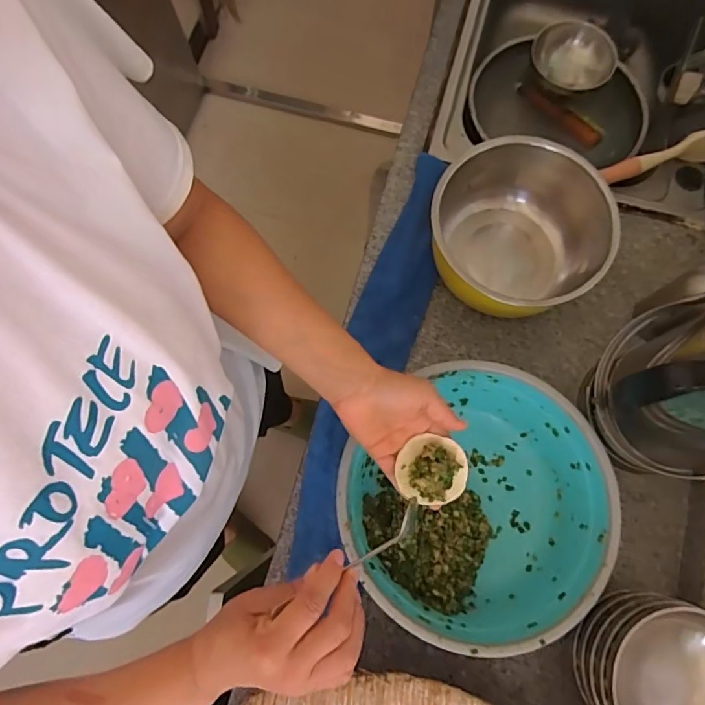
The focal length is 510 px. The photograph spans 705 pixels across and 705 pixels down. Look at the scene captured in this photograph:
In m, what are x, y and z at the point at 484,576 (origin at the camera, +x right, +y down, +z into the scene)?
(0.158, 0.269, 0.611)

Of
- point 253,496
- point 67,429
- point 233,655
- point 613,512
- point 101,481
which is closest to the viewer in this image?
point 67,429

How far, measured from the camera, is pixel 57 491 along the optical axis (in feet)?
0.893

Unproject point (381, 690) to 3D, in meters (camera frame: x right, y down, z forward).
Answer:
(0.028, 0.322, 0.484)

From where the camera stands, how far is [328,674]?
0.359 m

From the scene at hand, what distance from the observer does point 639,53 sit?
103.2 cm

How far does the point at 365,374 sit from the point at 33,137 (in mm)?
298

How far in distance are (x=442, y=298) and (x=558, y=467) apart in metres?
0.266

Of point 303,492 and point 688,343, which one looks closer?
point 688,343

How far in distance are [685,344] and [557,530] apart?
0.880ft

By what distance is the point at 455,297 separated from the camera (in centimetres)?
70.4

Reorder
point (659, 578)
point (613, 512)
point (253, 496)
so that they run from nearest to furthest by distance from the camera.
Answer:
point (613, 512)
point (659, 578)
point (253, 496)

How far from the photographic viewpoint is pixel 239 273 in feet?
1.472

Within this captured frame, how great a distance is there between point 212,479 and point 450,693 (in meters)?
0.305

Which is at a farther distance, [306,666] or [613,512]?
[613,512]

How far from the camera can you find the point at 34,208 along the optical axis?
23.8 cm

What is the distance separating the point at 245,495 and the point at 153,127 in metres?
1.518

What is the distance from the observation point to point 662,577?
620 millimetres

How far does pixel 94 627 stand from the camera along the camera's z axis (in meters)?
0.496

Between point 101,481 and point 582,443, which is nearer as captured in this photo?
point 101,481

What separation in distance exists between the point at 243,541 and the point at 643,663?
1.032 meters

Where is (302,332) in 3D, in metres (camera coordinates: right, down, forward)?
(-0.044, -0.018, 0.452)

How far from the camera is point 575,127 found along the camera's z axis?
3.008 ft
